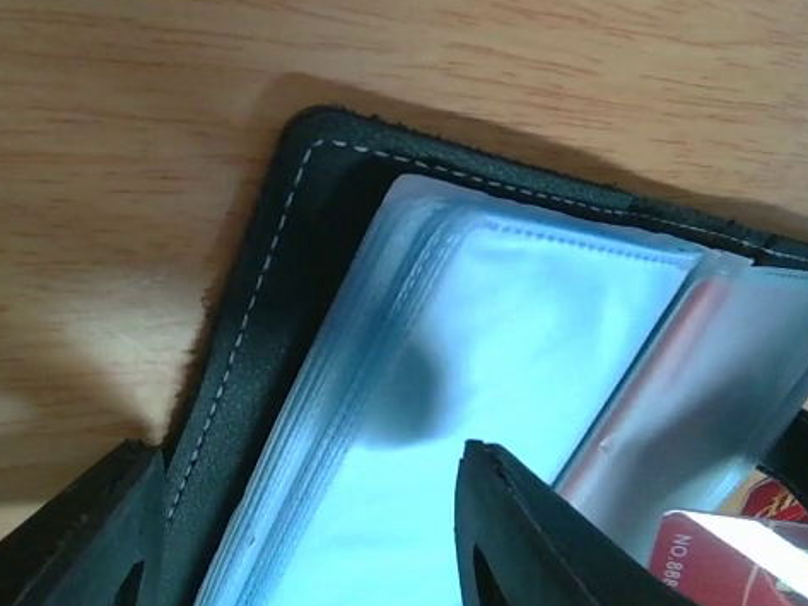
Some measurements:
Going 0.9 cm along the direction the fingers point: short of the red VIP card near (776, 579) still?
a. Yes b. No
a.
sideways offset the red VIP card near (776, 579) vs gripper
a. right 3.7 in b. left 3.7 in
a.
